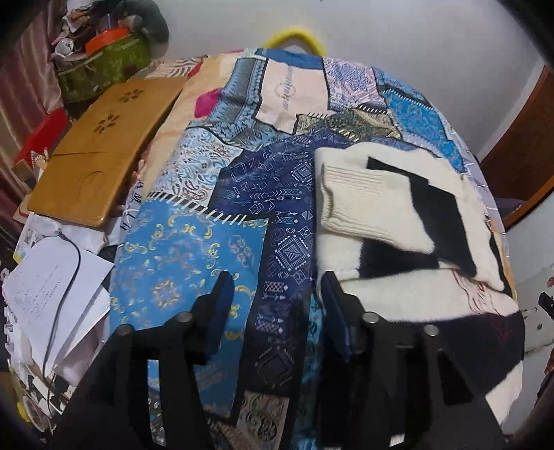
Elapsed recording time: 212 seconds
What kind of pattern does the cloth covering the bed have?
It has a patchwork look, with floral and geometric prints in many shades of blue.
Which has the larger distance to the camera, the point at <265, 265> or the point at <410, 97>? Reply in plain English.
The point at <410, 97> is the farther one.
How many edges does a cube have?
Twelve edges
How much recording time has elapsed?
The elapsed recording time is 212 seconds.
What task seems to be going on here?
Clothing seems to be getting folded or arranged on a bed.
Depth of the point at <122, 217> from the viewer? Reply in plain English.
Roughly 11.8 inches from the viewpoint.
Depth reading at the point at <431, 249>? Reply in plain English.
The camera is 7.0 inches from the point at <431, 249>.
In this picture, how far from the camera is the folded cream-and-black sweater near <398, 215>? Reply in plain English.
It's roughly 7.7 inches from the lens.
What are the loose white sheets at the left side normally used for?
Sheets of paper are normally used for writing or printing on.
